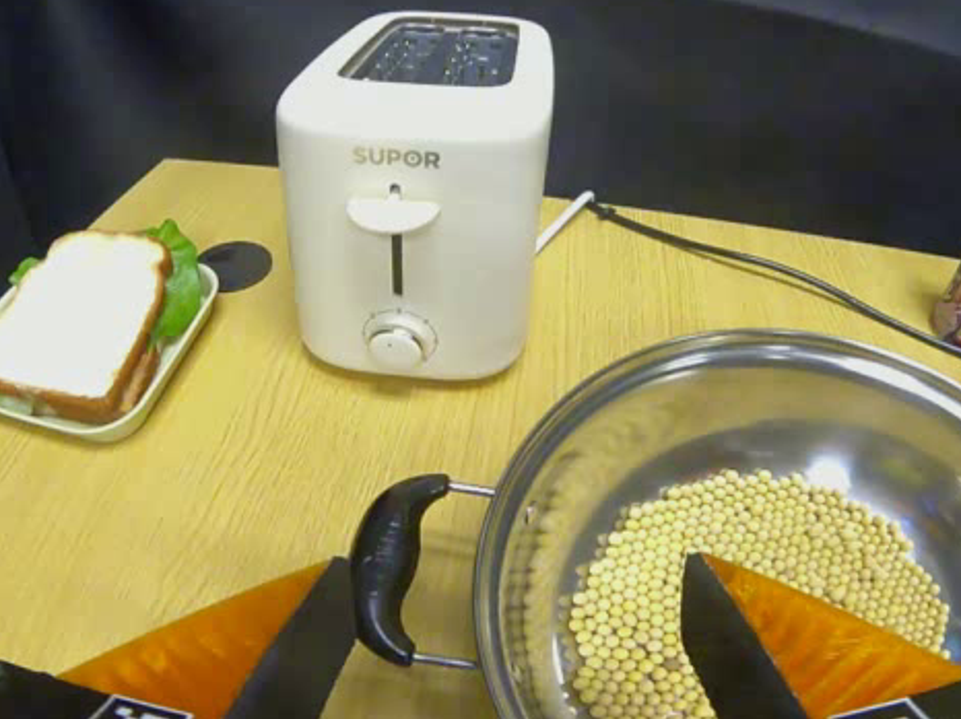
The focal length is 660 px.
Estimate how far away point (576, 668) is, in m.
0.204
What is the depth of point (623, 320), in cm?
38.9
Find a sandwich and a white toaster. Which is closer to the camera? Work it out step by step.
Sandwich: pixel (106, 299), depth: about 28.7 cm
White toaster: pixel (419, 104), depth: about 25.5 cm
Compare the depths: 25.5 < 28.7
Closer: white toaster
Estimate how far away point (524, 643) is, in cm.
17.6
